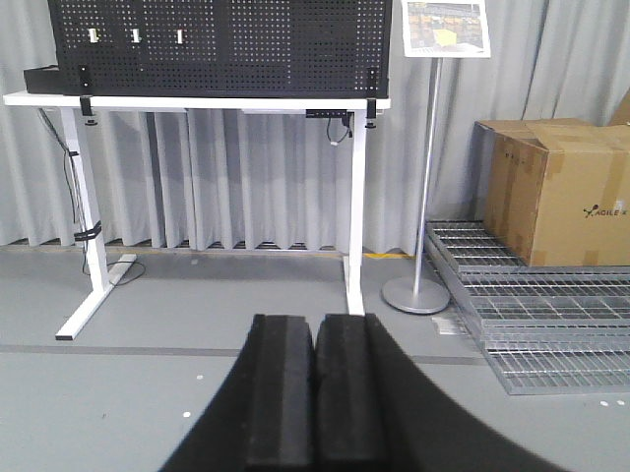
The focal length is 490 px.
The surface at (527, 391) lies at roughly 1.50 m from the camera.
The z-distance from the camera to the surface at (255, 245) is 2.41 m.
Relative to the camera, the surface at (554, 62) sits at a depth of 2.24 m.
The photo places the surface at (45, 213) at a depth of 2.41 m.
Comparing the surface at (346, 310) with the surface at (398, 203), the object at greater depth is the surface at (398, 203).
